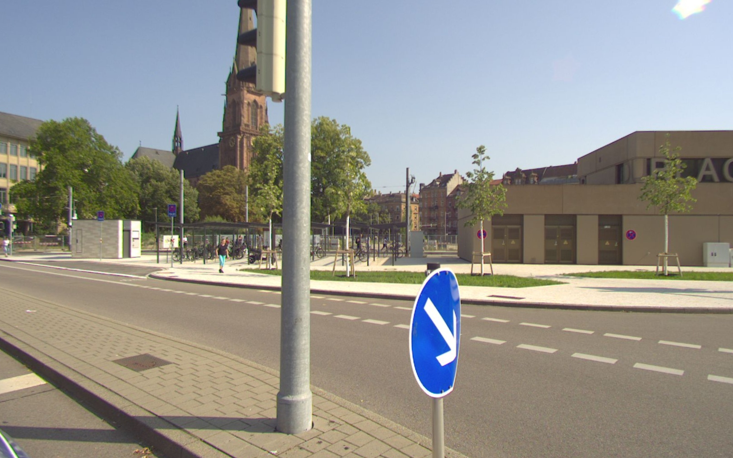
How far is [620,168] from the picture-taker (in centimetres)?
2795

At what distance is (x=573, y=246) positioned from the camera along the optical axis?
26.0m

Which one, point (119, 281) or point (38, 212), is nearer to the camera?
point (119, 281)

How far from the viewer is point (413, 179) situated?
36139 millimetres

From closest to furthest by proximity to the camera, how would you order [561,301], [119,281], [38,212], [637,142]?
[561,301] → [119,281] → [637,142] → [38,212]

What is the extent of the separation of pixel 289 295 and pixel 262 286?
68.6 inches

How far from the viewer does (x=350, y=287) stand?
44.6ft

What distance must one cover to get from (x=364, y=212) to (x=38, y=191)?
76836 millimetres

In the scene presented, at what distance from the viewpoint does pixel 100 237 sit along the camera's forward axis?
1309 inches

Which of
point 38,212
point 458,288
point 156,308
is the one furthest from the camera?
point 38,212

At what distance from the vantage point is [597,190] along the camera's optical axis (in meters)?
25.6

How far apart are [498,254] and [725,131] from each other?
14112 mm

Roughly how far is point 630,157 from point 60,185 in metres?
75.3

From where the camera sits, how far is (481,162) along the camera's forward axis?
64.5 ft

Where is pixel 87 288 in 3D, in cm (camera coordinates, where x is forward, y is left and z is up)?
(1355, 835, -175)

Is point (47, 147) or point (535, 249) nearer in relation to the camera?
point (535, 249)

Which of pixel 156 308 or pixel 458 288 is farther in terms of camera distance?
pixel 458 288

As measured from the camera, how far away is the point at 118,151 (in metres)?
77.4

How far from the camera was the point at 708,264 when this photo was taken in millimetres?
24610

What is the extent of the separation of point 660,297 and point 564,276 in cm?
802

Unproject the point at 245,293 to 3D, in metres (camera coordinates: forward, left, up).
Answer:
(12.40, 3.31, -1.73)

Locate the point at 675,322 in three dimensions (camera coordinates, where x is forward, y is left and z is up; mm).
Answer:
(8288, -5717, -1675)

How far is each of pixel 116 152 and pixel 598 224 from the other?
7614 centimetres
